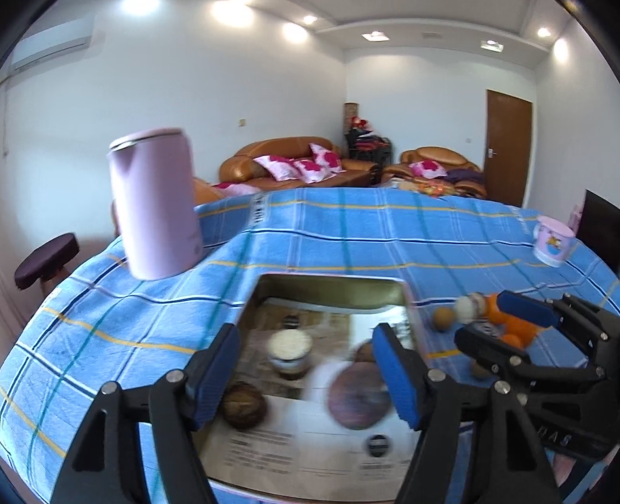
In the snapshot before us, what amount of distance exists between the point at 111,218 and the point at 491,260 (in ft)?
7.394

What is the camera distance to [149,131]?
0.240 m

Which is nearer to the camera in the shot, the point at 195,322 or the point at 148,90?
the point at 195,322

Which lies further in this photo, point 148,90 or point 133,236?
point 148,90

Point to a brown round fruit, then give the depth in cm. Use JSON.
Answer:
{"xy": [244, 404], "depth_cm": 13.8}

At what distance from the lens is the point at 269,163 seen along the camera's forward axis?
2.276 meters

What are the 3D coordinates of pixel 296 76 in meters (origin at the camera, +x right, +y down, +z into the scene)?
(-0.175, -2.550, 2.837)

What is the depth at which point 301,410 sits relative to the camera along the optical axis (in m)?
0.156

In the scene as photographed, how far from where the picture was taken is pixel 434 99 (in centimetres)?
315.7

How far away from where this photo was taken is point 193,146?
6.714ft

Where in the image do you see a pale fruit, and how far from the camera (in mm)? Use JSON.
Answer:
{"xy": [468, 308], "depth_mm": 220}

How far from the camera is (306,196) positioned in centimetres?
45.2

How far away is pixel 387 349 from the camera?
0.098 metres

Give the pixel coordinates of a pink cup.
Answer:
(552, 241)

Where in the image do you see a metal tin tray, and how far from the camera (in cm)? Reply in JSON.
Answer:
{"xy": [332, 285], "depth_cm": 24.5}

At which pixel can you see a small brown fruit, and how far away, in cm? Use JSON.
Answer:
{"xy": [443, 318], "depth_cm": 21.7}

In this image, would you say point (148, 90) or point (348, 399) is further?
point (148, 90)

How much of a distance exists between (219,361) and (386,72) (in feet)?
16.031

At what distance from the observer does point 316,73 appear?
3.138 metres

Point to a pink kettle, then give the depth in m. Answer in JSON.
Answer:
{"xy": [157, 207], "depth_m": 0.282}

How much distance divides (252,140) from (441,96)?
3233 millimetres

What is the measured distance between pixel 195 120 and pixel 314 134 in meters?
2.016

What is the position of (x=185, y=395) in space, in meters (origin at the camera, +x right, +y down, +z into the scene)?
(-0.045, 0.052, 0.068)
